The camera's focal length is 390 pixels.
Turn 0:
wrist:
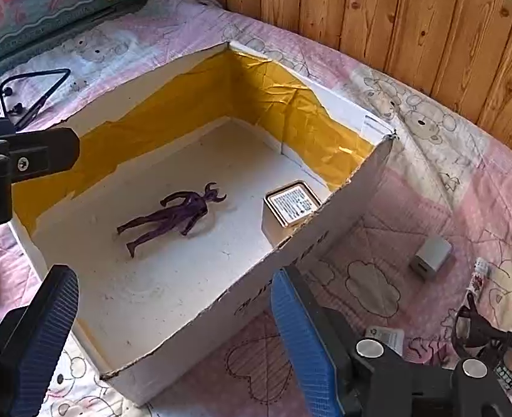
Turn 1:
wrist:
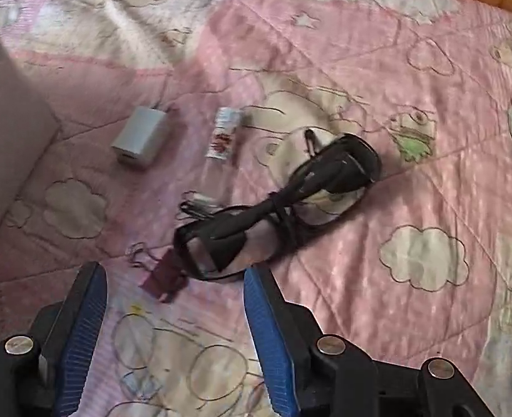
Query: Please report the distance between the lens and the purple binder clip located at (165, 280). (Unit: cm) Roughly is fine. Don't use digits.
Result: Twenty-four centimetres.
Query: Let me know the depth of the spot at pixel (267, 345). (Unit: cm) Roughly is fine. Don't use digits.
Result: Ten centimetres.
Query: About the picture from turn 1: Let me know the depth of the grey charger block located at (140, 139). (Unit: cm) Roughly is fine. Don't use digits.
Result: Twenty-eight centimetres.
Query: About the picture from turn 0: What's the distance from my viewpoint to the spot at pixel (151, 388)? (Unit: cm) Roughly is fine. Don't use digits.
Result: Twenty-six centimetres.
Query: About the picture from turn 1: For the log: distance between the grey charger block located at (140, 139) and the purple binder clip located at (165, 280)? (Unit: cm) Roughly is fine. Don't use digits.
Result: Eleven centimetres.
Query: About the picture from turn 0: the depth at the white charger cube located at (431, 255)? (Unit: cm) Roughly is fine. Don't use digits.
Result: Thirty-seven centimetres.
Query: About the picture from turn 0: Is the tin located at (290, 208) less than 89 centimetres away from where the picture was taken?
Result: Yes.
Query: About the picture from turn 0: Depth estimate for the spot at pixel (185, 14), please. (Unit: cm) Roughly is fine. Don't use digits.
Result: Sixty-nine centimetres.
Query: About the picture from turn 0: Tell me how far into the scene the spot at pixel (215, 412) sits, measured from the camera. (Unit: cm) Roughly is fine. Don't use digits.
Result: Twenty-eight centimetres.
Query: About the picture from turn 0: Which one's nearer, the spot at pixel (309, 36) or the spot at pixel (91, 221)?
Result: The spot at pixel (91, 221).
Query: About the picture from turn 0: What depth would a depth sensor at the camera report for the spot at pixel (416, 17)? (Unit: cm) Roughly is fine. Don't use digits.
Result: Fifty centimetres.
